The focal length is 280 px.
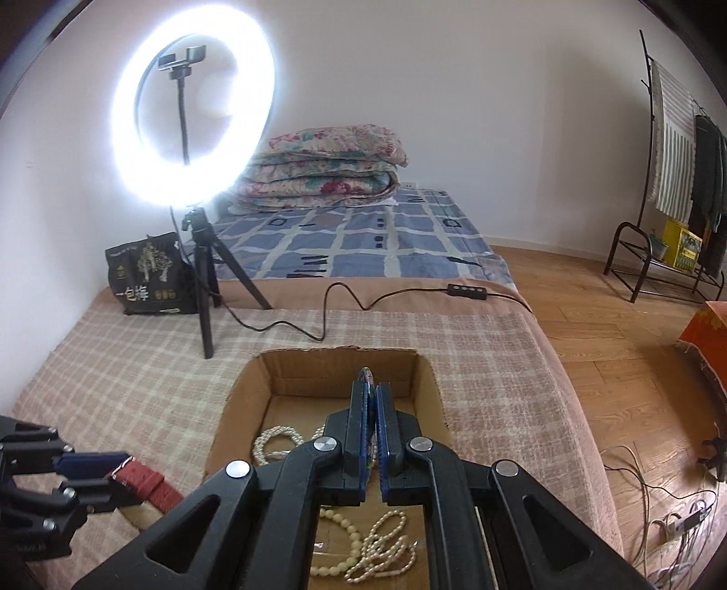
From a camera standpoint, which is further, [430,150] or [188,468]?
[430,150]

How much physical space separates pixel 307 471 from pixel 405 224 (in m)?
0.830

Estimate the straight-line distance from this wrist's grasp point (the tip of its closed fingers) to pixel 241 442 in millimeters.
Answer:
158

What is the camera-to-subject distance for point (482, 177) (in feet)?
4.250

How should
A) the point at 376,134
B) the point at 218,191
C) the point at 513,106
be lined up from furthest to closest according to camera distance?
the point at 513,106 > the point at 376,134 > the point at 218,191

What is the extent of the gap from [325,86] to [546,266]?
153.6cm

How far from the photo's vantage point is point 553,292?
1099 millimetres

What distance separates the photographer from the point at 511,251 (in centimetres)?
146.6

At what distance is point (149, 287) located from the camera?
407mm

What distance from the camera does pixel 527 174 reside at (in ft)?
4.047

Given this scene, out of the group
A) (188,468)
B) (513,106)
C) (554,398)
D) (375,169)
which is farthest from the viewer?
(513,106)

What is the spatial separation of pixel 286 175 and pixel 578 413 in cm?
110.8

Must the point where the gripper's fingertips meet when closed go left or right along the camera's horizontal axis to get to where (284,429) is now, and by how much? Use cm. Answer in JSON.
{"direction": "left", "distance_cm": 7.8}

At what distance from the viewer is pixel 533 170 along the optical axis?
1209mm

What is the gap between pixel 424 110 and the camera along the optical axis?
3.670ft

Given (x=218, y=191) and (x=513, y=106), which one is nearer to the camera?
(x=218, y=191)

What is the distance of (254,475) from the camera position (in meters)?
0.064

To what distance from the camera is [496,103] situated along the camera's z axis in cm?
102.3

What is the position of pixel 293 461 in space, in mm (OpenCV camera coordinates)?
(-21, 42, 71)

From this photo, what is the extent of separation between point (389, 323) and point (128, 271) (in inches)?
19.86

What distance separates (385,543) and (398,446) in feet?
0.524

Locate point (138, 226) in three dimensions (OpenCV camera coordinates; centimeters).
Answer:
(-69.5, -27.5, 61.9)

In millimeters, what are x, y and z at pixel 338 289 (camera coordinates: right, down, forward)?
(-46, -44, 477)

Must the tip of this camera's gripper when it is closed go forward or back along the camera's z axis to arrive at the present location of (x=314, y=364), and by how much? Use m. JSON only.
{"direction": "forward", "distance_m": 0.142}

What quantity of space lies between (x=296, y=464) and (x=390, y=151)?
98.9 cm

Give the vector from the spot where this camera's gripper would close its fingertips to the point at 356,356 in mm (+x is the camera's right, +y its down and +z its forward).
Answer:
(-9, 2, 136)
